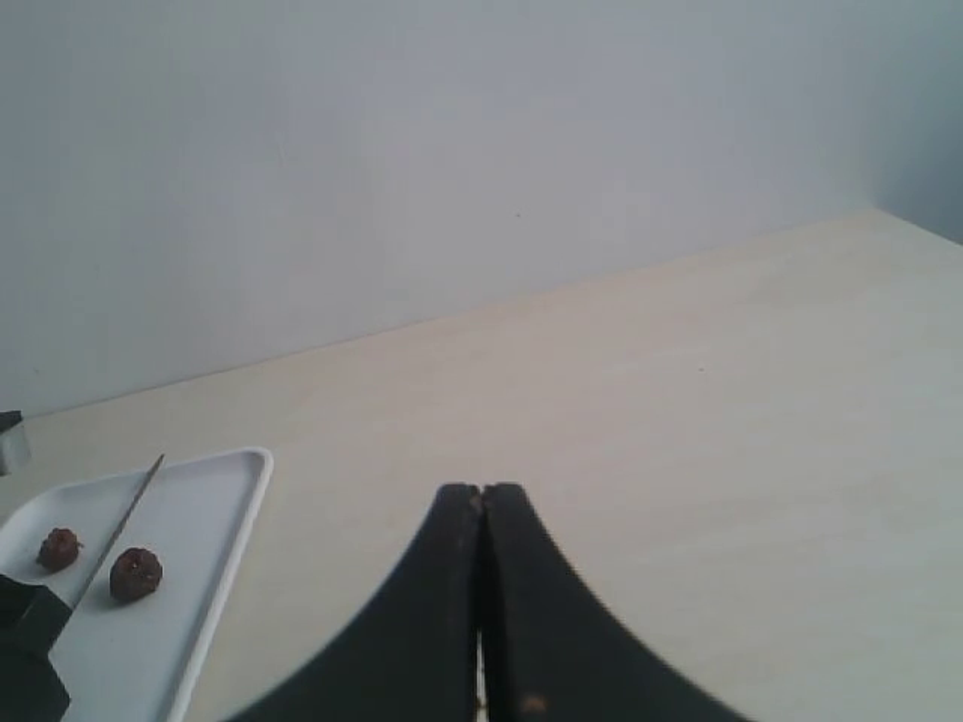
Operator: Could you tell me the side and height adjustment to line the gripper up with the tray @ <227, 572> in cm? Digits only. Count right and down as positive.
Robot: -13.9, 20.5
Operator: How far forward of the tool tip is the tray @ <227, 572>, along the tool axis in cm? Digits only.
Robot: 25.0
